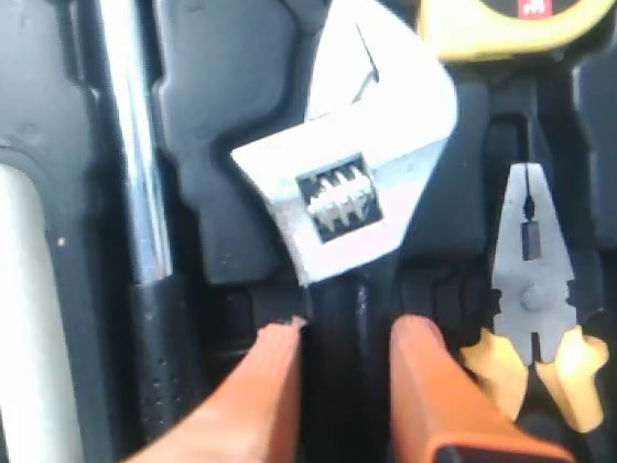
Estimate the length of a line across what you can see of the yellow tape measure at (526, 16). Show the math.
Actual size ~ 4.9 cm
Endpoints: (419, 16), (602, 16)
Size in the image = 602 - 419 = 183 px
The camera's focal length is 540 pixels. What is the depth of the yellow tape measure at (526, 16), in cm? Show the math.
Distance from the camera = focal length * actual size / size in the image = 540 * 4.9 / 183 = 14.5 cm
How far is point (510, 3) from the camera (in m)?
0.14
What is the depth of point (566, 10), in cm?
14.5
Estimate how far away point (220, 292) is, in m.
0.16
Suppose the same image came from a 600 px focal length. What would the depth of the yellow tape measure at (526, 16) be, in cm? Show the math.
Distance from the camera = focal length * actual size / size in the image = 600 * 4.9 / 183 = 16.1 cm
